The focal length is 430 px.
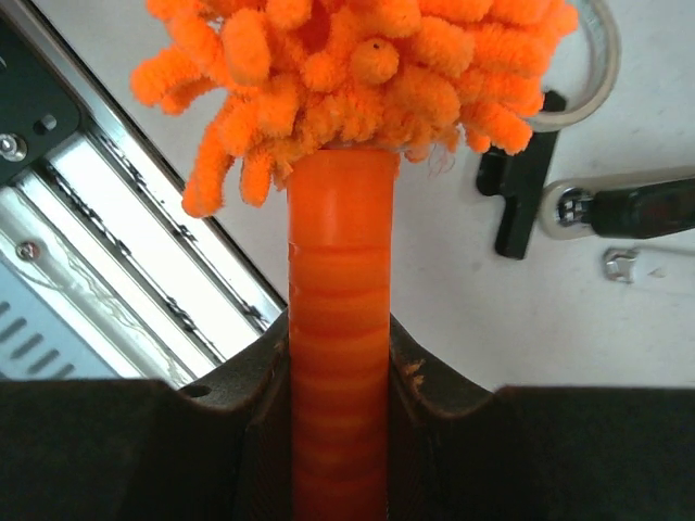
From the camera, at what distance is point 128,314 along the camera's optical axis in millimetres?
225

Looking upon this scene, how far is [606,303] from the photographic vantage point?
28.7 cm

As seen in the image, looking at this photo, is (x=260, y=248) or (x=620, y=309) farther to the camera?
(x=620, y=309)

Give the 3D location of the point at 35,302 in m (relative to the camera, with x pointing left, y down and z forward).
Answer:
(0.157, 0.019, 0.215)

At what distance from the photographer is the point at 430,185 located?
25.1cm

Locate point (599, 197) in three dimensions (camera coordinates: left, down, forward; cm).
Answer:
(-13.6, -3.6, 22.8)

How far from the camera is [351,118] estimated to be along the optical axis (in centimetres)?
8.0

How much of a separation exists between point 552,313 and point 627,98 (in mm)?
144

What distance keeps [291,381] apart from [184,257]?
0.505ft

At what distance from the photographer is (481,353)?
273 mm

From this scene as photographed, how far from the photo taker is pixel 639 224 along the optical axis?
21.6 cm

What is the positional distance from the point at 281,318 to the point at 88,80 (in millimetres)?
175

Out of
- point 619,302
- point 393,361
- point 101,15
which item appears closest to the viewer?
point 393,361

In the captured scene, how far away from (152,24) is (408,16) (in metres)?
0.194

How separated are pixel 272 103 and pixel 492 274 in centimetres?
22.0

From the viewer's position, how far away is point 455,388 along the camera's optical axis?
80 mm

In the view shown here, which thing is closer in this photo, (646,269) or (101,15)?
(101,15)

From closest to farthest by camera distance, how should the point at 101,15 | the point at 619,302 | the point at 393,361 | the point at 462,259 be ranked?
the point at 393,361, the point at 101,15, the point at 462,259, the point at 619,302

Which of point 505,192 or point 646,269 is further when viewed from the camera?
point 646,269

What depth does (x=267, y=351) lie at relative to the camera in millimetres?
98

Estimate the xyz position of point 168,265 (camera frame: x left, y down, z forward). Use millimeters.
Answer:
(94, 0, 228)

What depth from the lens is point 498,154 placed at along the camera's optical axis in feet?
0.823

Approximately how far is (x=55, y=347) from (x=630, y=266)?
34.0 centimetres
